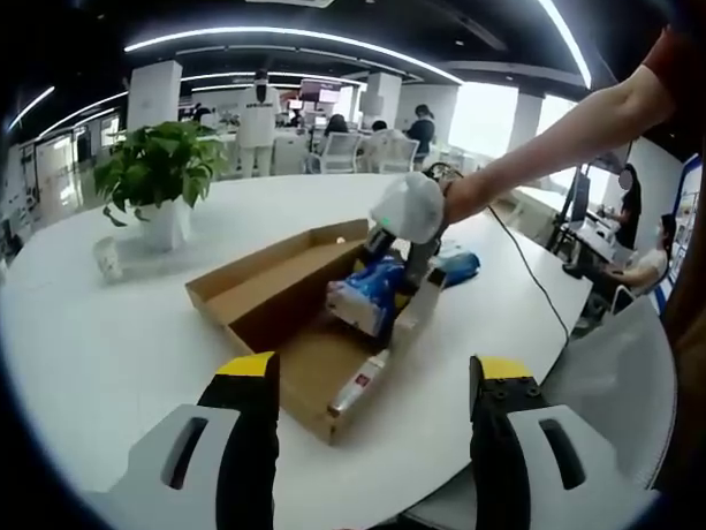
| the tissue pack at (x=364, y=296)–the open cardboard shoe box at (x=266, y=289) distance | 0.132 metres |
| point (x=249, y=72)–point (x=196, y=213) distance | 6.540 metres |
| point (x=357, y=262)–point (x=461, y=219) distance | 0.164 metres |
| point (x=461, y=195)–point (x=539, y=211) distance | 2.242 metres |
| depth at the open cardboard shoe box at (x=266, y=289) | 0.317 metres |
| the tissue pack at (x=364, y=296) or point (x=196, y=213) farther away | point (x=196, y=213) |
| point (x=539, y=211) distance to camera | 1.773 metres |
